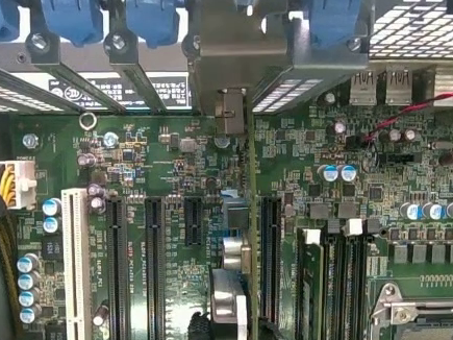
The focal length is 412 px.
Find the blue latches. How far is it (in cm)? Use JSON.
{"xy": [74, 5], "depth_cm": 9.1}
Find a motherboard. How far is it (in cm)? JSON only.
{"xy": [376, 158], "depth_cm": 21.7}
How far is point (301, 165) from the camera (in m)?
0.219
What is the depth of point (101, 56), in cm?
11.1
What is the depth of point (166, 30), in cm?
9.6
